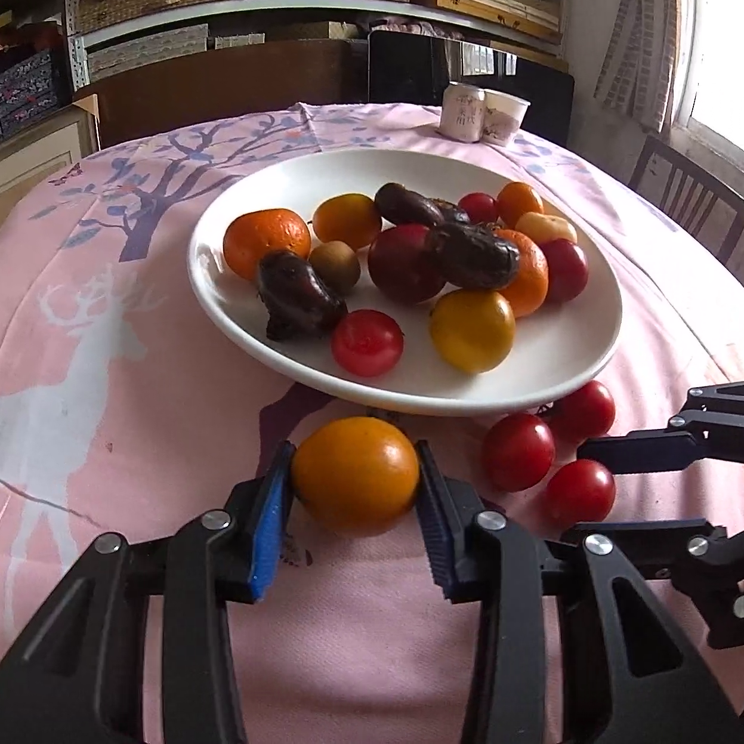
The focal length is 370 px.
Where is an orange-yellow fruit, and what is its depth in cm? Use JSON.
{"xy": [355, 476], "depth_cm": 9.5}
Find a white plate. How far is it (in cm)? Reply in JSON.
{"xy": [477, 404], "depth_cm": 11.6}
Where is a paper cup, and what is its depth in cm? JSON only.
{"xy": [504, 118], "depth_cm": 42.6}
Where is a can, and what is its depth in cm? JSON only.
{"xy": [462, 112], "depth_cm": 42.1}
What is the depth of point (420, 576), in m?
0.110
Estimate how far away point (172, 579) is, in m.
0.057
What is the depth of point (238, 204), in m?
0.215
